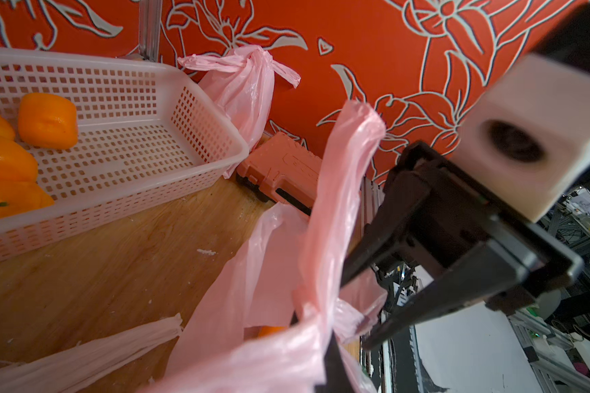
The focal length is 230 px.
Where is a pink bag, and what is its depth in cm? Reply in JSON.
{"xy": [237, 82], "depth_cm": 43.5}
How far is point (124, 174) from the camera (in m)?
0.373
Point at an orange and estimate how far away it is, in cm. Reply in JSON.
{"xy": [47, 127], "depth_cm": 30.8}
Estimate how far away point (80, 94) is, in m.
0.372
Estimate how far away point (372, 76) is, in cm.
61.4
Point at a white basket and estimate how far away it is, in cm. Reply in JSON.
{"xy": [158, 142], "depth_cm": 45.3}
